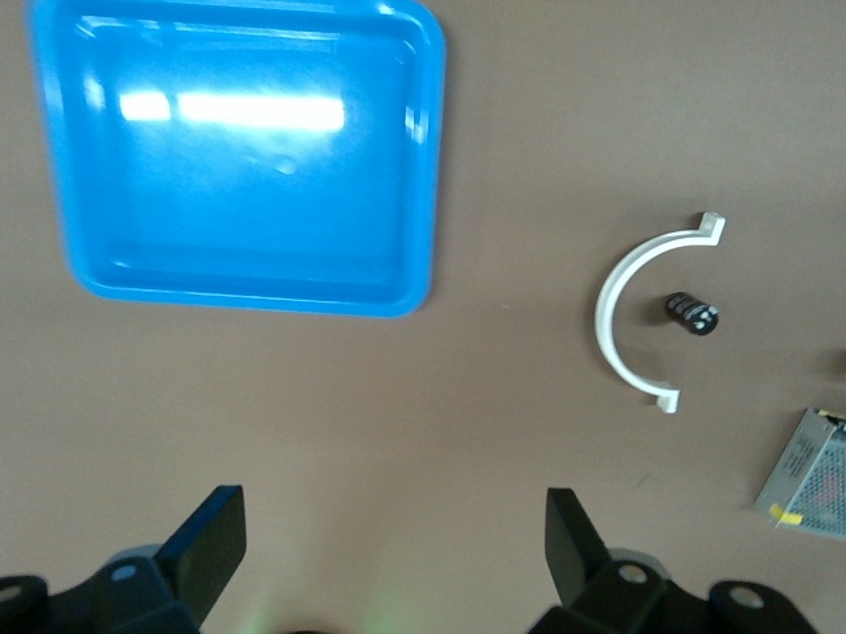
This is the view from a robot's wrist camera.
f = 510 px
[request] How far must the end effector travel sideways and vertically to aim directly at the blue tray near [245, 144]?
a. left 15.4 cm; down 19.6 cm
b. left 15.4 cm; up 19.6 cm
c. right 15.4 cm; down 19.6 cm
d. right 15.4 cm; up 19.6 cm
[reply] b
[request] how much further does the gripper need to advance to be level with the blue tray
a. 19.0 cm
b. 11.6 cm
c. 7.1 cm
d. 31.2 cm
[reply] d
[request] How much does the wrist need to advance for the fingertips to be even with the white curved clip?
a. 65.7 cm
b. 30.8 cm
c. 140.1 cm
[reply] b
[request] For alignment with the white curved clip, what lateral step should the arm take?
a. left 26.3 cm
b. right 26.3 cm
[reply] b
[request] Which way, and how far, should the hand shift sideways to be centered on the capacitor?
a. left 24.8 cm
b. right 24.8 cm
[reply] b
